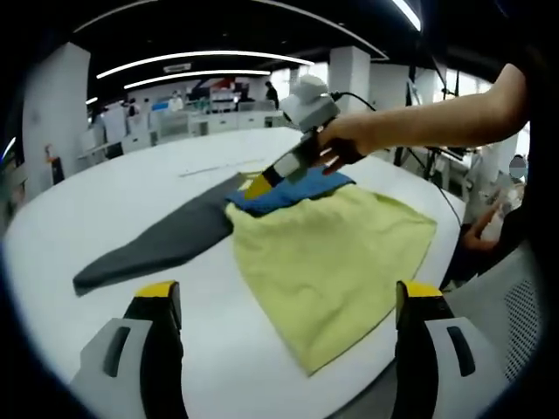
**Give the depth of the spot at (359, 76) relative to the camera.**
In this image, the depth of the spot at (359, 76) is roughly 348.5 centimeters.

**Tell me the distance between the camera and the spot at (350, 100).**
From where the picture was taken, the spot at (350, 100) is about 367.7 centimeters away.

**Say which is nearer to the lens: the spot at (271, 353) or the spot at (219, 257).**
When the spot at (271, 353) and the spot at (219, 257) are compared by distance to the camera, the closer is the spot at (271, 353).

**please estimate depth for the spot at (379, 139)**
The estimated depth of the spot at (379, 139) from the camera is 20.6 centimeters.

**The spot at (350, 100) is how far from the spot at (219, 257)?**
The distance of the spot at (219, 257) from the spot at (350, 100) is about 455.0 centimeters.

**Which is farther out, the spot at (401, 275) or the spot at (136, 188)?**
Of the spot at (401, 275) and the spot at (136, 188), the camera is farther from the spot at (136, 188).

